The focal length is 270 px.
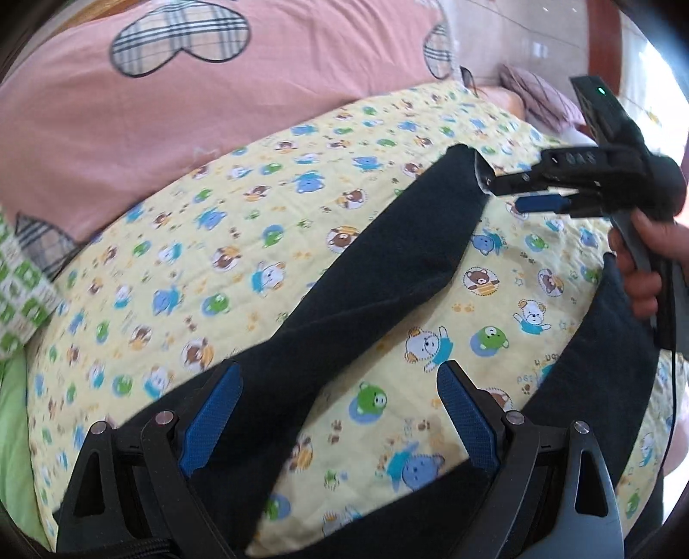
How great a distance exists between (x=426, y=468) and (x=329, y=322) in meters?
0.116

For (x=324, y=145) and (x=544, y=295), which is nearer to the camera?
(x=544, y=295)

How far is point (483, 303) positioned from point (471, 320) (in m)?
0.020

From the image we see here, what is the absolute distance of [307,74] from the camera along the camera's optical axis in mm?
332

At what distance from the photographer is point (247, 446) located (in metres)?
0.148

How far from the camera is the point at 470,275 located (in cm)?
20.5

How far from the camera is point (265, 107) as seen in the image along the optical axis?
328 mm

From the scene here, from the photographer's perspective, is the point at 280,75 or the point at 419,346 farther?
the point at 280,75

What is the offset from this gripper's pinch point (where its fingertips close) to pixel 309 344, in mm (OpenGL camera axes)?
(-18, 0, -33)

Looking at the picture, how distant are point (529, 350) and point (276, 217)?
0.265 meters

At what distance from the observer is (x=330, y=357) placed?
165 millimetres

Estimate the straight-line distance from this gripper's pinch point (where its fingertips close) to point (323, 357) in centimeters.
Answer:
3.5

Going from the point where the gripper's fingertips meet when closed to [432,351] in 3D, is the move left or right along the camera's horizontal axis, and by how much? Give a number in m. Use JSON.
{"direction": "right", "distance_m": 0.066}

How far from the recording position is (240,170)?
0.314m

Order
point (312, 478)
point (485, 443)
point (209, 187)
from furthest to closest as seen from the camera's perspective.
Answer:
point (209, 187) > point (312, 478) > point (485, 443)

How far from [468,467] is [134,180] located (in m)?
0.473

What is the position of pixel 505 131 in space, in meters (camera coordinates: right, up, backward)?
(0.311, 0.294, -0.358)

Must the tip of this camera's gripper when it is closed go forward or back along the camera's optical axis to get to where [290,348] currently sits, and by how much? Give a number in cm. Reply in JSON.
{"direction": "forward", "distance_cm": 3.1}

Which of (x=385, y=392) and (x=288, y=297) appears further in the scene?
(x=288, y=297)

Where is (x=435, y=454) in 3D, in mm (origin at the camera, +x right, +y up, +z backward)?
(61, -105, -137)

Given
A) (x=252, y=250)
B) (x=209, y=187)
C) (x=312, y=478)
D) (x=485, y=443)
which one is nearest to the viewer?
(x=485, y=443)

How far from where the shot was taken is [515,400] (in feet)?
0.459

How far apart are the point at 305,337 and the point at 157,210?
0.955 ft

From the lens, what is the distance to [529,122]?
859 millimetres

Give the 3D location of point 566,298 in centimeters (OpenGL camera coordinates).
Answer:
(20.4, -0.9, -17.4)

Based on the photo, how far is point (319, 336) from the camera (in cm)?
16.5

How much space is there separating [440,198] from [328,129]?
232 mm
